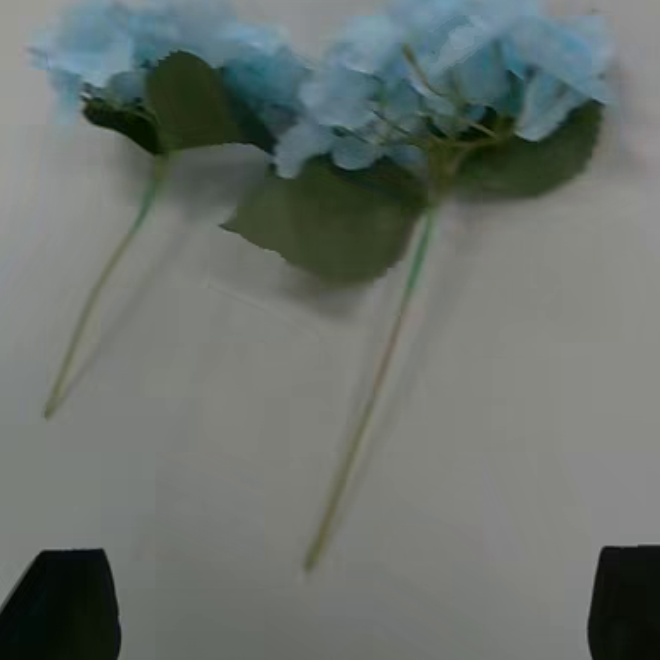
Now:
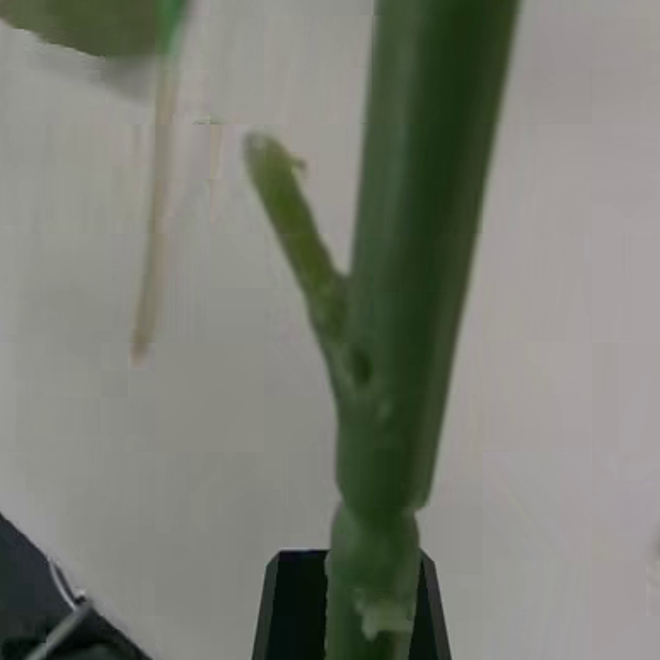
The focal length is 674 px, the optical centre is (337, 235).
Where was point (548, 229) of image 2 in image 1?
out of view
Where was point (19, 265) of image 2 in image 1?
[137, 466]
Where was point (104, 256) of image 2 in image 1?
[265, 466]
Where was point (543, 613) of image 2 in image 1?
out of view
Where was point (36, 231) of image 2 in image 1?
[170, 432]
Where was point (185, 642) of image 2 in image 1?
out of view
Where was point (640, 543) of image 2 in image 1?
out of view
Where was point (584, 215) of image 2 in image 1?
out of view
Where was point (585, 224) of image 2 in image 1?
out of view
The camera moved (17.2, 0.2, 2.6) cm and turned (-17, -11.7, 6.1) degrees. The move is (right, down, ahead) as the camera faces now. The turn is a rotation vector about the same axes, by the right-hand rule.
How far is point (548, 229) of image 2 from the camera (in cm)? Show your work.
Same point in image 1: out of view, so can't triangulate
Depth ≈ 22.4 cm
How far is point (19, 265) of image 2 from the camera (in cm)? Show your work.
Same point in image 1: (137, 466)
Lens distortion: small
Corrected for the turn = (137, 466) rotated by (17, 11.7, -6.1) degrees = (301, 264)
Parallax in x = 301 − 19 = 282 px
Pixels from centre = 301 − 337 = -36 px
Depth = (focal length × move right − pixels from centre × move ahead) / parallax = (674 × 17.2 − (-36) × 2.6) / 282 = (11592.8 − (-93.6)) / 282 = 11686.4 / 282 = 41.4 cm
